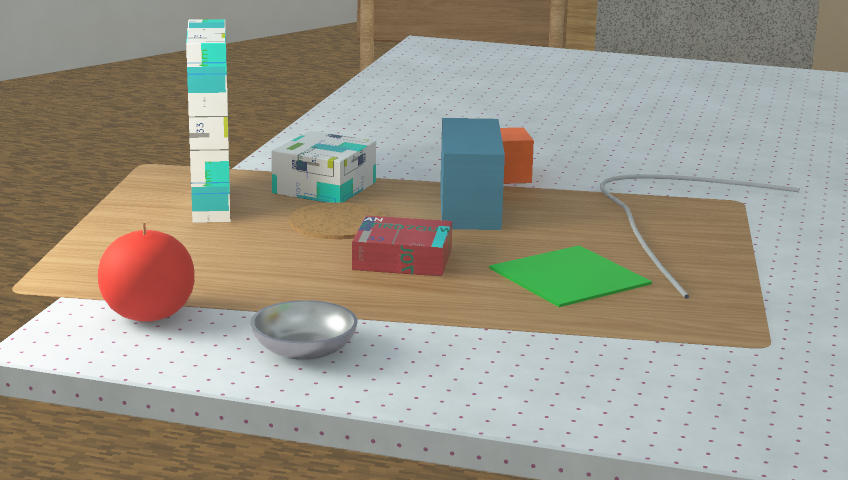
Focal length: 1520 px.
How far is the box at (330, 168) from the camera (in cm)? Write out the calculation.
Real size ≈ 11.1 cm
Edge pixels: (272, 159), (375, 175)
Size in the image = √((375 − 272)² + (175 − 159)²) = 104 px
Distance from the camera = focal length × real size ÷ size in the image = 1520 × 11.1 ÷ 104 = 162.2 cm
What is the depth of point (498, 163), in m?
1.457
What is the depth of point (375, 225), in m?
1.402
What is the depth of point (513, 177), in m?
1.615
